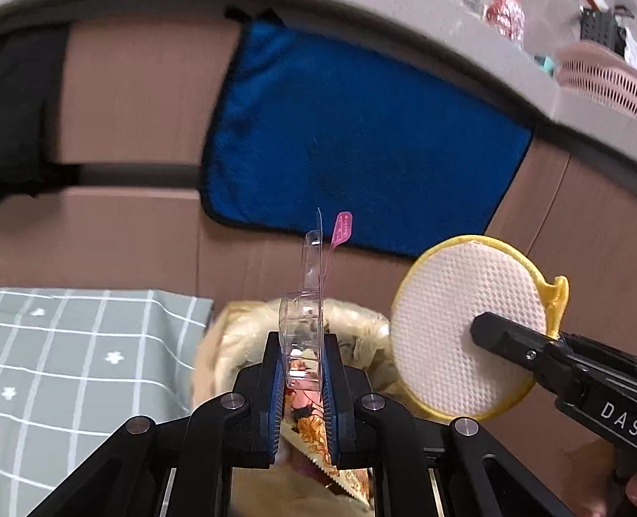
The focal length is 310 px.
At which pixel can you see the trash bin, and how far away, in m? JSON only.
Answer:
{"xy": [350, 513], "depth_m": 0.137}

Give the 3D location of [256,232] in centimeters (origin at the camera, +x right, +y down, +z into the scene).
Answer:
(-5.9, -2.5, 28.9)

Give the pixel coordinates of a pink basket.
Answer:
(610, 83)

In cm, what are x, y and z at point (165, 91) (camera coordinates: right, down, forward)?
(-11.7, -13.1, 19.3)

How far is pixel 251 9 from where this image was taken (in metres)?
0.180

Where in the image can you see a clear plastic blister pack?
(307, 313)

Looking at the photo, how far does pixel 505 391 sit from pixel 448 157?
0.807ft

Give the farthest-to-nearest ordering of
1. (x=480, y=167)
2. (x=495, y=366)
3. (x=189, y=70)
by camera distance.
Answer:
(x=480, y=167)
(x=189, y=70)
(x=495, y=366)

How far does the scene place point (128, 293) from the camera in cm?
26.8

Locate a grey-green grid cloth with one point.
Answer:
(24,373)

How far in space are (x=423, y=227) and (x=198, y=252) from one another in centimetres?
24.4

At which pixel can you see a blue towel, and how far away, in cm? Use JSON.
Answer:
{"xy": [350, 138], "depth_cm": 25.5}

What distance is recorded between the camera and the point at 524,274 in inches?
5.19

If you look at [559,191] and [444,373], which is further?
[559,191]

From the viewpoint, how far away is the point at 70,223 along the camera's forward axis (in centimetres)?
21.8

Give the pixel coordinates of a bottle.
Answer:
[505, 13]

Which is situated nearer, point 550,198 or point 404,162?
point 404,162

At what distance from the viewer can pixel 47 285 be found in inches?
9.24

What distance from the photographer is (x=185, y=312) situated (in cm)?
29.1

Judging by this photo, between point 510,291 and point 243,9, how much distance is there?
267 millimetres

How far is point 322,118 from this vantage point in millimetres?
238

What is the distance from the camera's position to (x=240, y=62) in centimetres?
19.1

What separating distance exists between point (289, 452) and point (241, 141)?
0.241 meters
